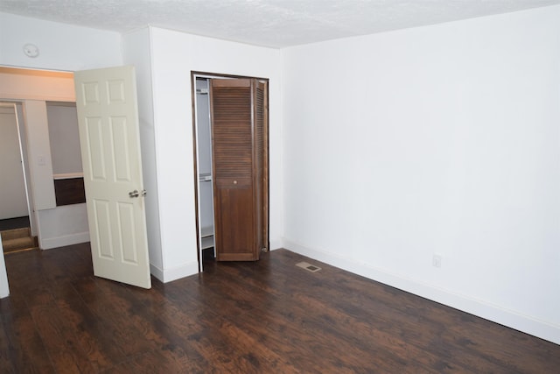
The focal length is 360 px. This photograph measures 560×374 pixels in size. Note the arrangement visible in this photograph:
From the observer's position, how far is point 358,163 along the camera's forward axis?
3.62m

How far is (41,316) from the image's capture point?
2.97 metres

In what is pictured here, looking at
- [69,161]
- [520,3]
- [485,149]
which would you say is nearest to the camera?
[520,3]

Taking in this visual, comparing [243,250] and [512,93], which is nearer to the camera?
[512,93]

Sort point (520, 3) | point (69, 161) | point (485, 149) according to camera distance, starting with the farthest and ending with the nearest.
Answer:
1. point (69, 161)
2. point (485, 149)
3. point (520, 3)

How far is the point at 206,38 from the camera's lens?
3.58 metres

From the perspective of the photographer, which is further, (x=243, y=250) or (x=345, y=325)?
(x=243, y=250)

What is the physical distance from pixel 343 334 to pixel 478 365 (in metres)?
0.90

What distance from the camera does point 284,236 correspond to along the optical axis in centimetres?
461

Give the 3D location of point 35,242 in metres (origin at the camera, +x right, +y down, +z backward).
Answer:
(-3.46, 0.78, -5.05)

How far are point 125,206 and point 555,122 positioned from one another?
11.6 feet

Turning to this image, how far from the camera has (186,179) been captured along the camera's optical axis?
3658 mm

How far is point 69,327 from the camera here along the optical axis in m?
2.81

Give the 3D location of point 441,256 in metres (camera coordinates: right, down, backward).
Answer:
(1.41, 0.60, -3.12)

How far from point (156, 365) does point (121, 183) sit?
1738 millimetres

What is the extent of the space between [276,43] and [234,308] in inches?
109

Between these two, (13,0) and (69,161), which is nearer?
(13,0)

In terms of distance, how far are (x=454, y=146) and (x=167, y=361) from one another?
2.70 meters

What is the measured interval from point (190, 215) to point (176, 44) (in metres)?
1.68

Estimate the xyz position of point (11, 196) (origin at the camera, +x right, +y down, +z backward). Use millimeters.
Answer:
(-4853, 174, -6473)

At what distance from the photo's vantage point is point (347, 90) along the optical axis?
11.9ft

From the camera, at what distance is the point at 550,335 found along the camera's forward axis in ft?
8.45

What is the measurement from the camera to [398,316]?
9.64ft
